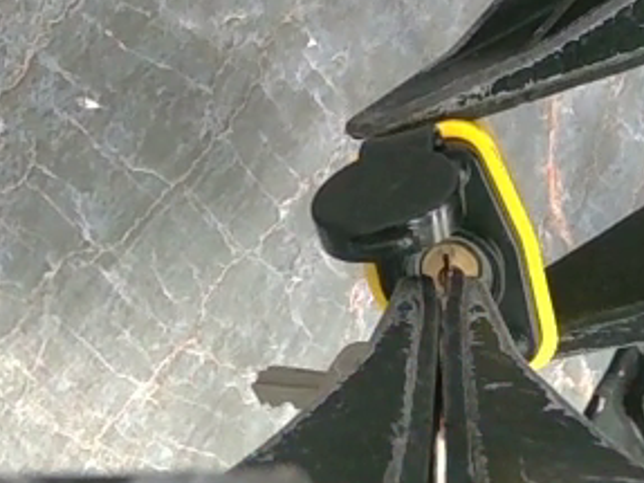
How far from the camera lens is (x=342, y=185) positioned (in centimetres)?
17.2

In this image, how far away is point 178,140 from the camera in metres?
0.280

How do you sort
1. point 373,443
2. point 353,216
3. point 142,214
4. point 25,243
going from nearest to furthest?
1. point 373,443
2. point 353,216
3. point 25,243
4. point 142,214

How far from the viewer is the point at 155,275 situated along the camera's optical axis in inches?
10.85

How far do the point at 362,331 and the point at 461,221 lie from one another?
159mm

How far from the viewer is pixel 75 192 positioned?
0.856 feet

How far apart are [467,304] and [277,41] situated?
19.1 centimetres

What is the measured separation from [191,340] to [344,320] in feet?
0.183

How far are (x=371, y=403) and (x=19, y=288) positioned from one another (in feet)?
0.572

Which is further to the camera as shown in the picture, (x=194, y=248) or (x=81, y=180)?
(x=194, y=248)

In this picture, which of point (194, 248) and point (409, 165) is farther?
point (194, 248)

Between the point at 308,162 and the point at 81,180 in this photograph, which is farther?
the point at 308,162

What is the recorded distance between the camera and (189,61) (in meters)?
0.283

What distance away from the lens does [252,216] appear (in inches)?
11.61

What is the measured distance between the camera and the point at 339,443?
0.086m

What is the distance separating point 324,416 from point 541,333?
0.091m

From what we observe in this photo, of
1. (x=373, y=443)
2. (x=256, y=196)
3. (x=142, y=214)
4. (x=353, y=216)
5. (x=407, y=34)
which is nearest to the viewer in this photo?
(x=373, y=443)

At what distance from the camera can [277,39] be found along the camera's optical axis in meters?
0.302

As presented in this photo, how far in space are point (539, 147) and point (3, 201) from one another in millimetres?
214

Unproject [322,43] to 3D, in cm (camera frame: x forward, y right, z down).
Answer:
(31.3, 0.0, -6.4)

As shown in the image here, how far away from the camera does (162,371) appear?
0.904ft

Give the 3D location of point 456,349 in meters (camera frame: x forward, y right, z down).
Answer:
(0.112, 0.016, 0.012)

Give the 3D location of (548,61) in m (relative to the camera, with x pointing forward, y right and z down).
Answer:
(0.164, 0.039, -0.031)
